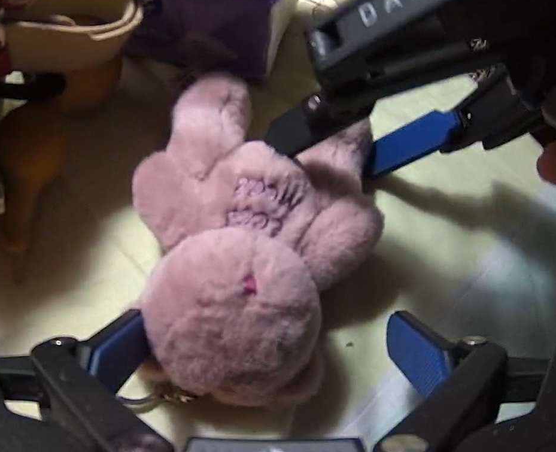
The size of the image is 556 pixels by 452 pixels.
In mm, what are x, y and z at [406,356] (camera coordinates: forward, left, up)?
(126, -38, -39)

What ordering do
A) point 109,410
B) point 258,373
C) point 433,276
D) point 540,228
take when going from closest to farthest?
point 109,410
point 258,373
point 433,276
point 540,228

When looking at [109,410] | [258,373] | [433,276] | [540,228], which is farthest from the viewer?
[540,228]

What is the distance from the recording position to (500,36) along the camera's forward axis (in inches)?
3.87

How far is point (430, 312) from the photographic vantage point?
0.636ft

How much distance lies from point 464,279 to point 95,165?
192 mm

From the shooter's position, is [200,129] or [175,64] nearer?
[200,129]

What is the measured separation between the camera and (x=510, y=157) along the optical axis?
0.259m

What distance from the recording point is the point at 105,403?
73mm

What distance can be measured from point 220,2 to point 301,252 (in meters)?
0.137

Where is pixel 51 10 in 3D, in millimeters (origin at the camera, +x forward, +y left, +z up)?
(155, 97, 91)

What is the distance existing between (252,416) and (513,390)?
0.332 ft

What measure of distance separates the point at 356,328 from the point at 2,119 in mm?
183

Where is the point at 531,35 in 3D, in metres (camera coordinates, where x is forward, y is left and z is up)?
(0.097, -0.068, 0.050)

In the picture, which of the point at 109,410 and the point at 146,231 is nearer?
the point at 109,410

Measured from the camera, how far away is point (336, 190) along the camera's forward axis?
0.184 m

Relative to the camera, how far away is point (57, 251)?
0.183m

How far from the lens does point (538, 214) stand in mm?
238

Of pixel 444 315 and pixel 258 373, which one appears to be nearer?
pixel 258 373

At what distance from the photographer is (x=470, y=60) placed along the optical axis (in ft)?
0.374

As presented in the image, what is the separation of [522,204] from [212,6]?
0.690ft

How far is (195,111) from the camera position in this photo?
0.187m

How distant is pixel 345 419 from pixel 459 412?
0.102 meters
